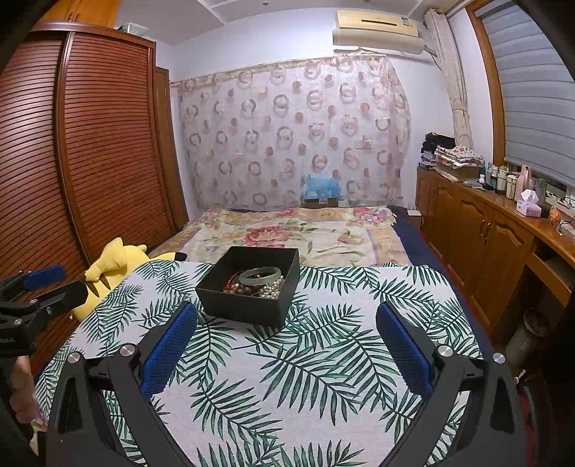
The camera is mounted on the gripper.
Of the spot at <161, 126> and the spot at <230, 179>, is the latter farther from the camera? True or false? true
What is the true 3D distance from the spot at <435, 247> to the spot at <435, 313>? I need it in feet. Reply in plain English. Around 5.6 ft.
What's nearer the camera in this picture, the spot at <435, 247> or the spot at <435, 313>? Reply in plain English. Looks like the spot at <435, 313>.
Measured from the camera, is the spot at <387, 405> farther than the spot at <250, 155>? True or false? false
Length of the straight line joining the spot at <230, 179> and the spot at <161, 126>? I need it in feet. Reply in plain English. The distance is about 3.5 ft.
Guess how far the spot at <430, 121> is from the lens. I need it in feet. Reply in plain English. The spot at <430, 121> sits about 5.2 ft away.
